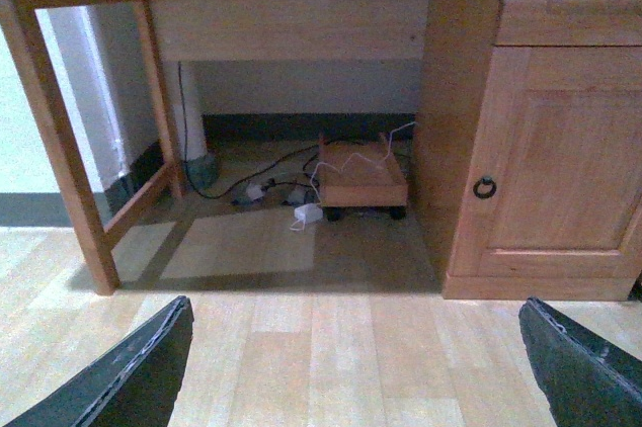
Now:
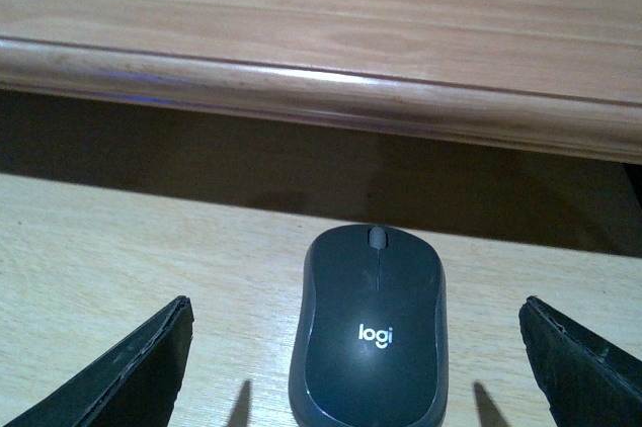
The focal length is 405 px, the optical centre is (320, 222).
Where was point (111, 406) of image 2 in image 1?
on the gripper
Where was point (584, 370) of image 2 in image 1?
on the gripper
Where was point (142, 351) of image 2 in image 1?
on the gripper
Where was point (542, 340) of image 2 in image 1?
on the gripper
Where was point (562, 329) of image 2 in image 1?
on the gripper
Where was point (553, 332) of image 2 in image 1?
on the gripper
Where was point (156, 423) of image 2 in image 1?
on the gripper
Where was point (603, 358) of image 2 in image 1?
on the gripper
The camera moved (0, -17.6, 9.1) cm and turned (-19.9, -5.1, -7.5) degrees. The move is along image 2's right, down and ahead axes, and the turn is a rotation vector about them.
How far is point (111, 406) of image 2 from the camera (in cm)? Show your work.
Same point in image 1: it moves with the camera, so can't triangulate
Depth by eye ≈ 6.8 cm
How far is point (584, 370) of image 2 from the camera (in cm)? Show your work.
Same point in image 1: it moves with the camera, so can't triangulate
Depth by eye ≈ 7.9 cm
